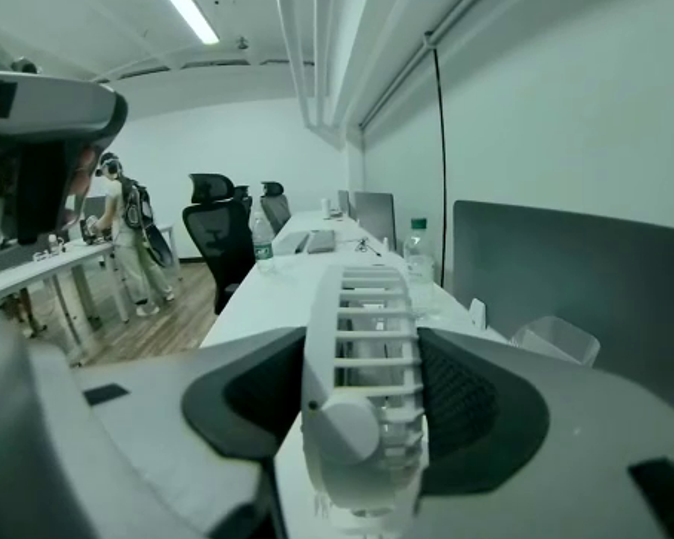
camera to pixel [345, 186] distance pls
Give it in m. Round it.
Roughly 3.10 m
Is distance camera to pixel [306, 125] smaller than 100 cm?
No
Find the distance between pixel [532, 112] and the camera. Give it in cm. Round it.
Roughly 36 cm
